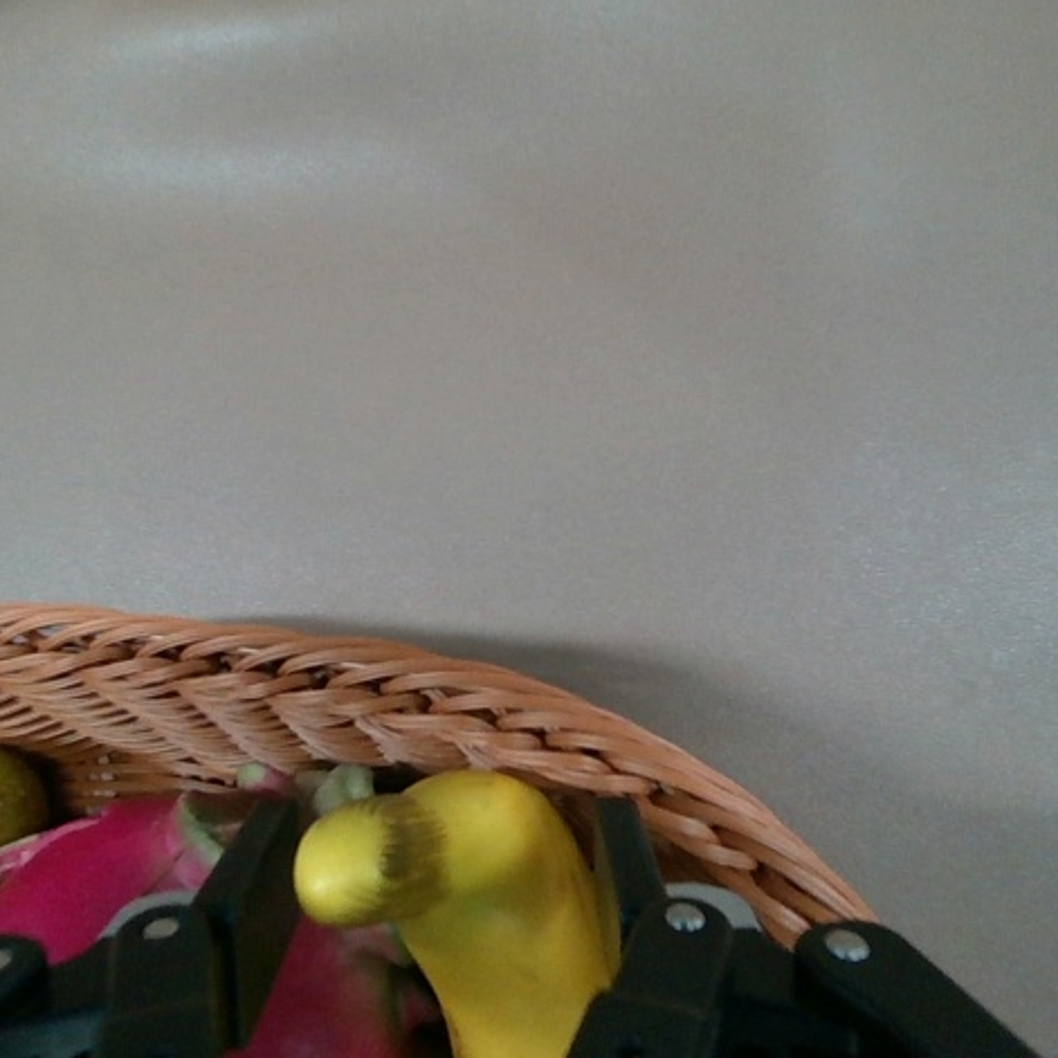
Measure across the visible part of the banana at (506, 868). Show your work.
True size: about 3.5 cm
Opposite edges: (418, 961), (558, 815)
Apparent size = sqrt((558 - 418)^2 + (961 - 815)^2) = 202 px
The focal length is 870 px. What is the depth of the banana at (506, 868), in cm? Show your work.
Depth = focal length * true size / apparent size = 870 * 3.5 / 202 = 15.1 cm
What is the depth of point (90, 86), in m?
0.303
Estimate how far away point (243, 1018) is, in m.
0.123
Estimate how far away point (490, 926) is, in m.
0.148
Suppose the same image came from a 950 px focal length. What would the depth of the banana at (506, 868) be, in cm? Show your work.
Depth = focal length * true size / apparent size = 950 * 3.5 / 202 = 16.5 cm
